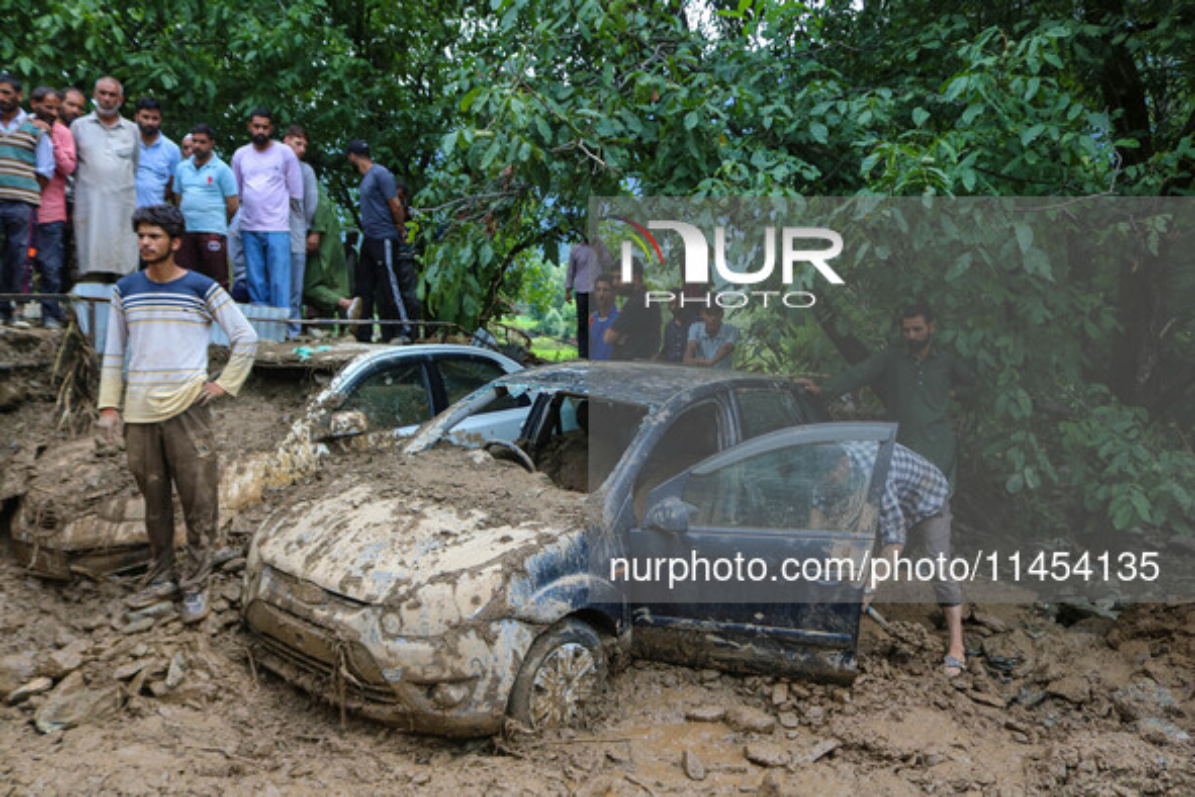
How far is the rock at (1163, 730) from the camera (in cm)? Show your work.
Opposite edges: (1137, 730), (1189, 734)
Physical size ~ 23.9 cm
Size in pixels = sqrt((1189 - 1137)**2 + (734 - 730)**2) = 52 px
Focal length ~ 830 px
Distance from the camera = focal length * physical size / size in pixels = 830 * 23.9 / 52 = 381.5 cm
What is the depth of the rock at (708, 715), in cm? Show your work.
Opposite edges: (684, 714), (727, 714)
Physical size ~ 19.8 cm
Size in pixels = 727 - 684 = 43 px
Distance from the camera = focal length * physical size / size in pixels = 830 * 19.8 / 43 = 382.2 cm
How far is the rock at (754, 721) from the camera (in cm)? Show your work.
Opposite edges: (725, 716), (776, 723)
Physical size ~ 23.7 cm
Size in pixels = sqrt((776 - 725)**2 + (723 - 716)**2) = 51 px
Distance from the camera = focal length * physical size / size in pixels = 830 * 23.7 / 51 = 385.7 cm
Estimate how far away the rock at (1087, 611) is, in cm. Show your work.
Opposite edges: (1056, 613), (1118, 609)
Physical size ~ 38.5 cm
Size in pixels = sqrt((1118 - 1056)**2 + (613 - 609)**2) = 62 px
Distance from the camera = focal length * physical size / size in pixels = 830 * 38.5 / 62 = 515.4 cm
